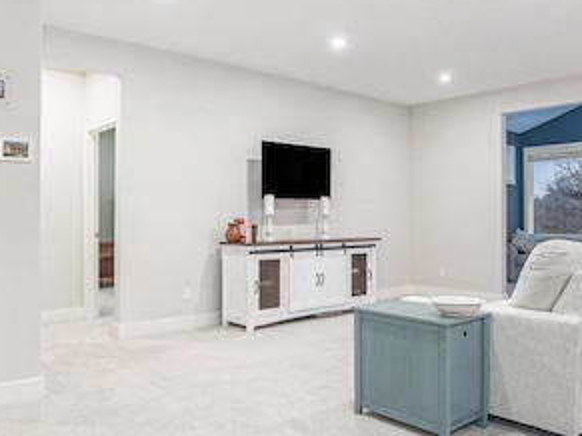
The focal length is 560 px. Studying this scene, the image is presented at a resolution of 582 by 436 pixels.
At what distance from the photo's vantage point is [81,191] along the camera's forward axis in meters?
6.12

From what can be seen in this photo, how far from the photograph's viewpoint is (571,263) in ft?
9.37

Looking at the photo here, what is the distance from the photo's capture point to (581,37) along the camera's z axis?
16.8 feet

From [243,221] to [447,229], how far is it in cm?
329

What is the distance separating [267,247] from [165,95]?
5.88 ft

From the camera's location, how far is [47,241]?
583 centimetres

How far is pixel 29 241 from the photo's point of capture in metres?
3.34

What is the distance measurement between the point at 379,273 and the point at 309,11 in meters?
4.15

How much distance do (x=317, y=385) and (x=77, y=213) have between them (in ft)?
11.9

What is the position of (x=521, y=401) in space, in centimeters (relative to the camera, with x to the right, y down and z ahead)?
(115, 92, 285)

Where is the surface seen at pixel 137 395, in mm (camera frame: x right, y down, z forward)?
(-960, 1100, 3466)

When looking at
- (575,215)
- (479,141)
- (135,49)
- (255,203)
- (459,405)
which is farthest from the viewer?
(575,215)

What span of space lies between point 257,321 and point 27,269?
2542mm

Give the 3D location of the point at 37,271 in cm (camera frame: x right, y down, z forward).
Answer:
(-154, 32, 337)

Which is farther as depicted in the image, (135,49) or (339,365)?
(135,49)

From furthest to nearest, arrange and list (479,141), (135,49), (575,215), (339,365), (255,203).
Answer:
(575,215), (479,141), (255,203), (135,49), (339,365)

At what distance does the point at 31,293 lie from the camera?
11.0 ft

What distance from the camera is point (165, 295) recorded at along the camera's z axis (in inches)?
214

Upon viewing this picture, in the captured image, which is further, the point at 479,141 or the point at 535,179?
the point at 535,179

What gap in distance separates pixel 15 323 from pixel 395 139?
19.5 feet

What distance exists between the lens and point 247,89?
6218mm

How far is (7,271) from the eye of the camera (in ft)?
10.7

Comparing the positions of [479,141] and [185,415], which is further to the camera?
[479,141]
